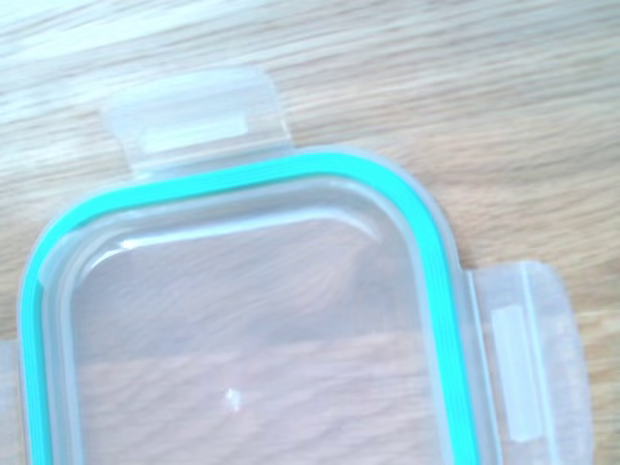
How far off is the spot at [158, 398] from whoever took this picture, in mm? Somewhere near 170 millimetres.
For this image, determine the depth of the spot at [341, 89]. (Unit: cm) 16.7 centimetres or so.
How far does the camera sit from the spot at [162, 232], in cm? I'd estimate 17.4 centimetres.
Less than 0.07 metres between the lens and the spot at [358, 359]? no
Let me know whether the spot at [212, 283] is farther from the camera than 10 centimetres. yes
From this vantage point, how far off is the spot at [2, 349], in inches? Roughly 7.2 inches from the viewpoint.
